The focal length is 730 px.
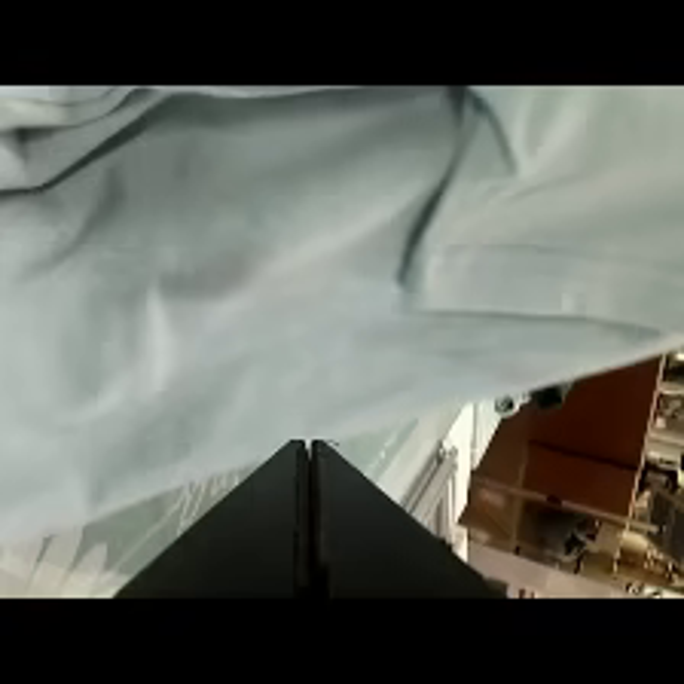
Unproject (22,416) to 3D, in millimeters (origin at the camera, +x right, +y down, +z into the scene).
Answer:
(-85, 18, 210)

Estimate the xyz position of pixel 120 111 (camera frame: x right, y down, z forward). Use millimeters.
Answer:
(-58, -72, 216)

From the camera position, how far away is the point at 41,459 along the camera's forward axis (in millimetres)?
218

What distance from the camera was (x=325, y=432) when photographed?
39.1 cm

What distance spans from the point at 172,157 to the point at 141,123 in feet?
0.047

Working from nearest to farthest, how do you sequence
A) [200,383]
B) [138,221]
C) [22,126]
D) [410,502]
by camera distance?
[22,126] → [138,221] → [200,383] → [410,502]

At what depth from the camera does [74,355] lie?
0.223 metres

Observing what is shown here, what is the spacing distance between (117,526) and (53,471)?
0.137 feet

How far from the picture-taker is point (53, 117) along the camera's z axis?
0.645 ft

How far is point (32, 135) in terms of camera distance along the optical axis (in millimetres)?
193

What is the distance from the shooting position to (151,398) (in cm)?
25.8

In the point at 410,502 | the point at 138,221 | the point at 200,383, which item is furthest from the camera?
the point at 410,502

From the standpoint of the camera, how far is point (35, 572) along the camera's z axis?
0.224 metres

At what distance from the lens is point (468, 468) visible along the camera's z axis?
27.69 inches

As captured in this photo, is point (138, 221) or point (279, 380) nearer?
point (138, 221)

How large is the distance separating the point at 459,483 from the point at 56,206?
1.774ft

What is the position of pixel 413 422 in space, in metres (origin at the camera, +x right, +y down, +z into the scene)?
(0.069, 0.050, 0.530)

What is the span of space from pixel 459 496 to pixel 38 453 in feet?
1.733

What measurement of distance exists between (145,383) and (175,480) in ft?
0.159

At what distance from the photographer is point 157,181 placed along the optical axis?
23.3 cm

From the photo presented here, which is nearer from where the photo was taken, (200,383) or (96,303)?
(96,303)

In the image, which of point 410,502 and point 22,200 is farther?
point 410,502

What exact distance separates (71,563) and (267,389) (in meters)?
0.117
